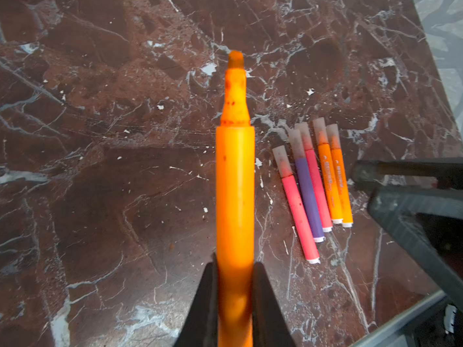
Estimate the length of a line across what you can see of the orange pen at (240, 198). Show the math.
Actual span ≈ 1.4 cm
Endpoints: (216, 198), (254, 198)
Apparent span = 254 − 216 = 38 px
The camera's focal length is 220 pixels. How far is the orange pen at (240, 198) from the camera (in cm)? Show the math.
Distance from the camera = focal length × actual span / apparent span = 220 × 1.4 / 38 = 8.1 cm
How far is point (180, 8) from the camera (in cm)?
27.5
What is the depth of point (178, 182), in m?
0.227
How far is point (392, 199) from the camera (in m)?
0.113
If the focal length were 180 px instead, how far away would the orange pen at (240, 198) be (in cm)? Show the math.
Distance from the camera = focal length × actual span / apparent span = 180 × 1.4 / 38 = 6.6 cm
